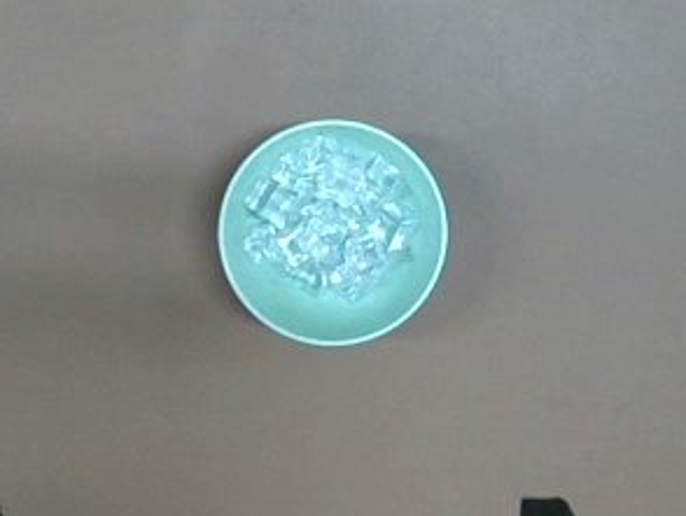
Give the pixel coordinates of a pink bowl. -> Not in frame.
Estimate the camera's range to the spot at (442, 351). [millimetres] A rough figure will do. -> 604 mm.
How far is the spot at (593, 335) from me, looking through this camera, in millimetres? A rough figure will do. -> 603 mm.
